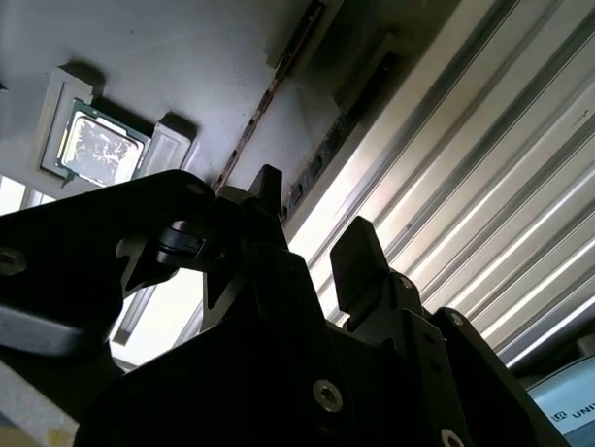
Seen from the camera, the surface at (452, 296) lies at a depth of 25cm.
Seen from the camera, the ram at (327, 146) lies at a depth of 18cm.
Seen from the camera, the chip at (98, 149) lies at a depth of 18cm.
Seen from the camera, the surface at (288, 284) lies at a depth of 9cm.
